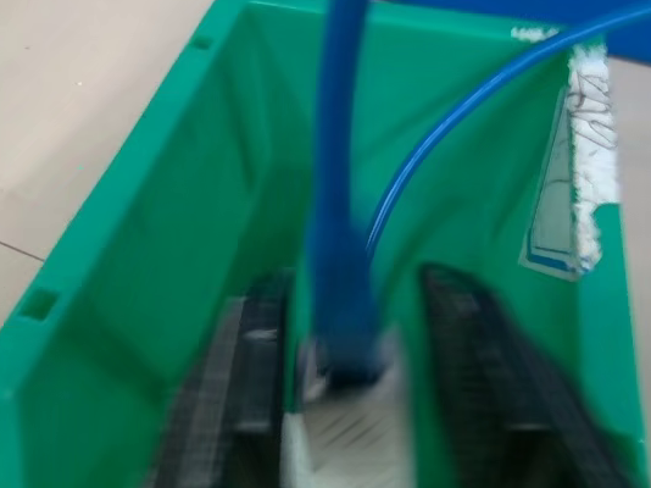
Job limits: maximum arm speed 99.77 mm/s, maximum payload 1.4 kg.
Query: which is deeper pixel 332,10 or pixel 112,301
Result: pixel 112,301
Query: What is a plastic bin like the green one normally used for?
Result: Storing or carrying items
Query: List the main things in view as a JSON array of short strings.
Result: ["green plastic bin", "blue tubes", "dark gripper fingers", "clear plastic label holder", "torn white paper residue", "beige floor"]
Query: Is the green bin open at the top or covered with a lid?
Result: Open at the top
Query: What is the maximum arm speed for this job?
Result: 99.77 mm/s
